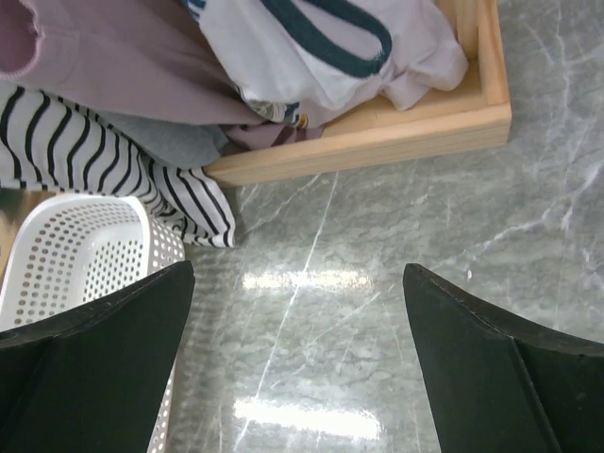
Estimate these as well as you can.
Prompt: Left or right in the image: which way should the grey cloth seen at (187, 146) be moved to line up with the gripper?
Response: right

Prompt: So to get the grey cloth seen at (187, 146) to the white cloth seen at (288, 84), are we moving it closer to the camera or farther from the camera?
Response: closer

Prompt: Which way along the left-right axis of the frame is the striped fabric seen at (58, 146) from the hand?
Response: left

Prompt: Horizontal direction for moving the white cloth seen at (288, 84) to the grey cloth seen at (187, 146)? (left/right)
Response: left

